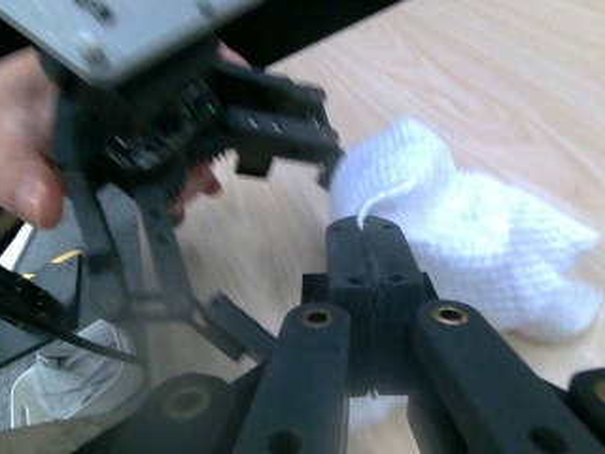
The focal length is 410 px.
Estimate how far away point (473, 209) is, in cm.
15.4
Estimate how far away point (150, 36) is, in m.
0.125
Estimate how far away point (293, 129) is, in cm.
17.9
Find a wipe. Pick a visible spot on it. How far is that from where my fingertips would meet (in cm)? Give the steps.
Where the fingertips would meet: at (356, 258), depth ≈ 11.2 cm
Wipe: at (481, 250), depth ≈ 13.7 cm
Forward = object depth - fingertip depth = 13.7 - 11.2 = 2.5 cm
Right of the fingertips ≈ 4.4 cm
Down from the fingertips ≈ -0.1 cm
Straight-line distance = √(forward² + right² + down²) = √(2.5² + 4.4² + (-0.1)²) = 5.1 cm
